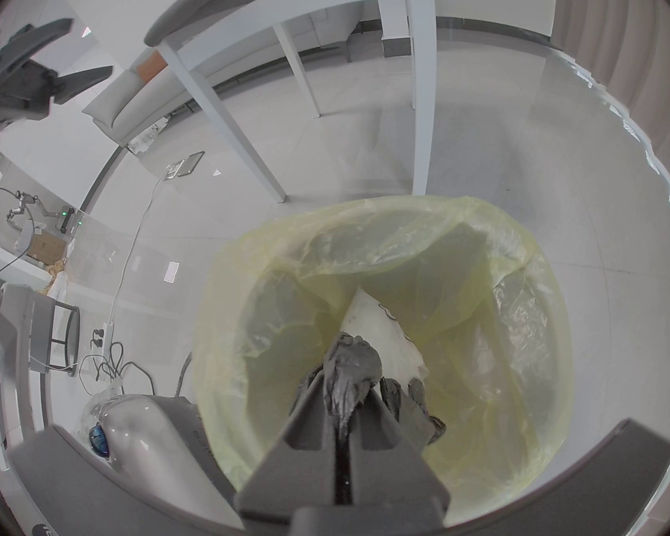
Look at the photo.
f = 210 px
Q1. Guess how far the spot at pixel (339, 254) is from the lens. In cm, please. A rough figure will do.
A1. 16 cm

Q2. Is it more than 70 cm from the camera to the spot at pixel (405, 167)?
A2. Nope

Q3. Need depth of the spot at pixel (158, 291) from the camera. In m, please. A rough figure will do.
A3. 0.56 m

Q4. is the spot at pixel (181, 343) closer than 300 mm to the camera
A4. Nope

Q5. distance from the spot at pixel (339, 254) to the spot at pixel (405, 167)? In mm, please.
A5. 401 mm

